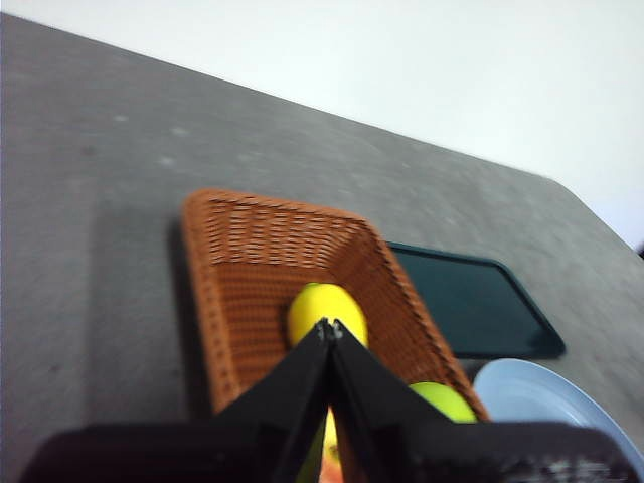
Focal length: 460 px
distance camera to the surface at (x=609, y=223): 1373 mm
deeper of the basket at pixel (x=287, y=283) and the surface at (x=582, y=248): The surface at (x=582, y=248)
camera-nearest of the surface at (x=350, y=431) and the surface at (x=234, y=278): The surface at (x=350, y=431)
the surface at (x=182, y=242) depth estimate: 415 mm
